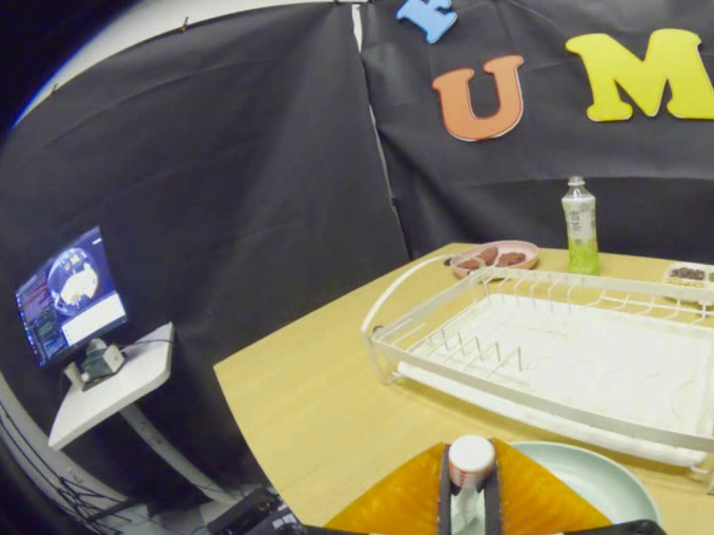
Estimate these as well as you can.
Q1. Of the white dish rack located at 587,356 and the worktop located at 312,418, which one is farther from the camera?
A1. the worktop

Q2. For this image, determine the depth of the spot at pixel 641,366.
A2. roughly 245mm

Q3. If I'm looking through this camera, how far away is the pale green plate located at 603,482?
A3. roughly 140mm

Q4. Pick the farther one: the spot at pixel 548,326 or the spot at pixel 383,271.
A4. the spot at pixel 383,271

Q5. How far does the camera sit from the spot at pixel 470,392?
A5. roughly 289mm

